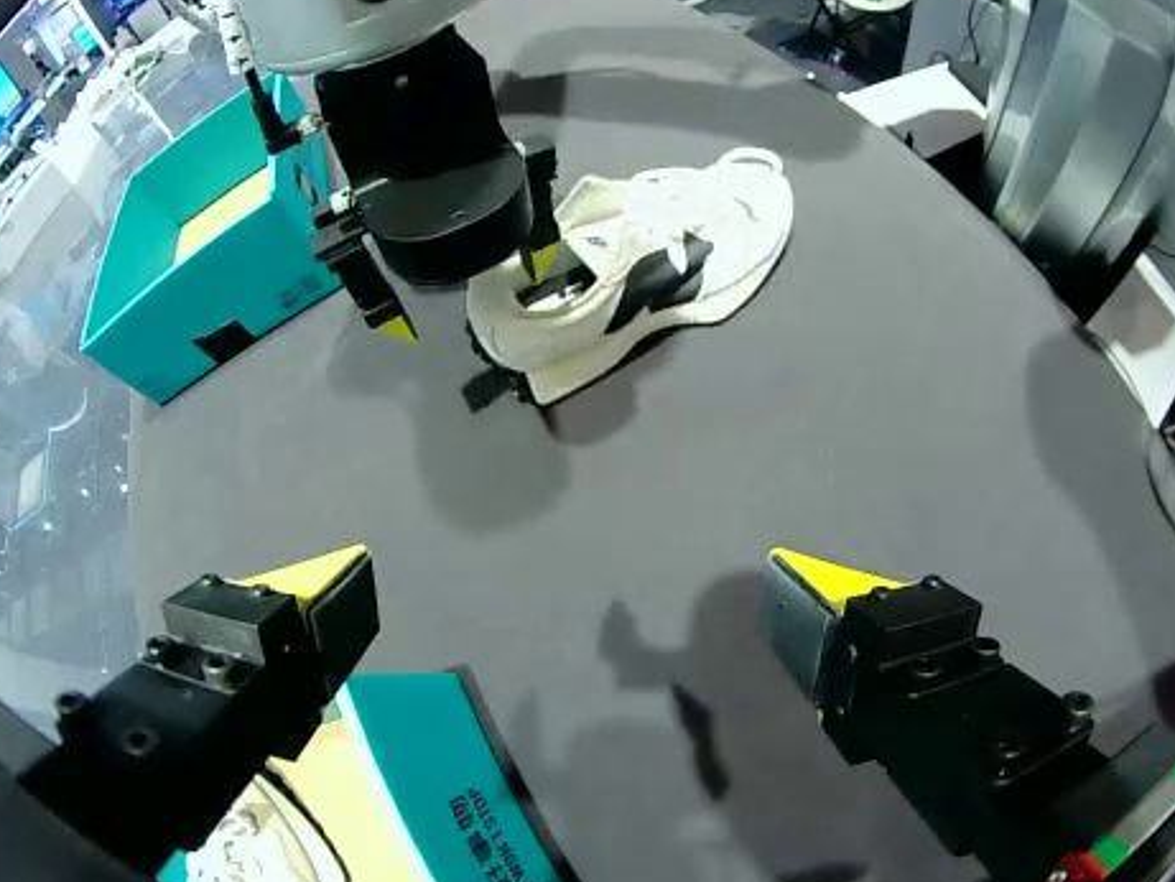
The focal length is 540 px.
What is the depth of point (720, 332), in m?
0.42
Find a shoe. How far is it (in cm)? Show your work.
Position in the image: (671, 245)
Edges: (592, 177), (664, 326)
Size in the image = sqrt((664 - 592)**2 + (326 - 177)**2) = 165 px
Actual size ~ 12.6 cm
Distance from the camera = focal length * actual size / size in the image = 540 * 12.6 / 165 = 41.2 cm
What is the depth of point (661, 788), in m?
0.27
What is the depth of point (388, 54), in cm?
15.8
